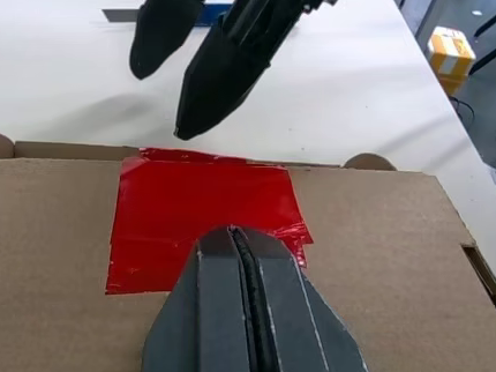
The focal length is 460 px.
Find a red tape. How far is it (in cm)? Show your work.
Location: (200, 218)
Edges: (114, 222), (299, 211)
Apparent size = √((299 - 114)² + (222 - 211)²) = 185 px
True size ≈ 4.9 cm
Distance = focal length · true size / apparent size = 460 · 4.9 / 185 = 12.2 cm
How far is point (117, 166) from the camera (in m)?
0.128
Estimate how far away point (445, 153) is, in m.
0.290
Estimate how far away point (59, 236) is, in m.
0.112
